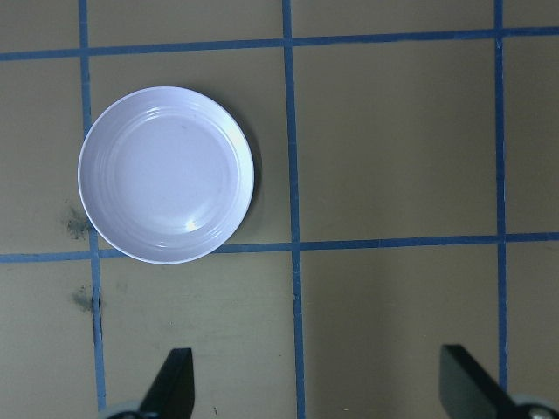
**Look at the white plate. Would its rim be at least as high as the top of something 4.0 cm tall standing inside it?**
nope

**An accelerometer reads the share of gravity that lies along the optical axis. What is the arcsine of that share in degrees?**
87

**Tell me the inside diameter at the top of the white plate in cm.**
18.6

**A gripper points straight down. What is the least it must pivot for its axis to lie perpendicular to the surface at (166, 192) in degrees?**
1

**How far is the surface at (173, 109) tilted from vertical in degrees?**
61

